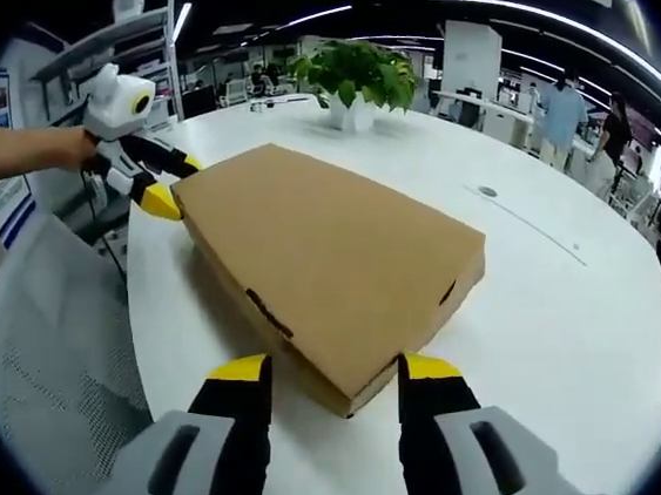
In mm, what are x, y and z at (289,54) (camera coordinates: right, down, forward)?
(-1103, -5144, 5053)

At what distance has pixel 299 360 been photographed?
112 mm

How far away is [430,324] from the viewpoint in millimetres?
120

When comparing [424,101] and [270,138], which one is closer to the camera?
[270,138]

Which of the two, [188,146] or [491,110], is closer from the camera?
[188,146]

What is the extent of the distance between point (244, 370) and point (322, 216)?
0.397 feet

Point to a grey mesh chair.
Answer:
(51,347)

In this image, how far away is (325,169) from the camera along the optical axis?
243 millimetres

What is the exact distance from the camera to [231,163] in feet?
0.881

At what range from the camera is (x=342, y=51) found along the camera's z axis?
0.484 meters

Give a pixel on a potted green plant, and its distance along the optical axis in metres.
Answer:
(355, 74), 0.531 metres

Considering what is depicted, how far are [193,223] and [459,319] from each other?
0.262 metres

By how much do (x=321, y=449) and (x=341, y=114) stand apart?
74.9 cm

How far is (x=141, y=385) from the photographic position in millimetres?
161

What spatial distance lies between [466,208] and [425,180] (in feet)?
0.353

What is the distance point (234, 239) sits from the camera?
0.542 ft

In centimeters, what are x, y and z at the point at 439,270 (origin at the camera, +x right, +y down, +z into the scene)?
(6.5, 1.4, 13.7)

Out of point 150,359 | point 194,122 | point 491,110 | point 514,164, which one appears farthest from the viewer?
point 491,110

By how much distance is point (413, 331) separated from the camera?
11.0 centimetres
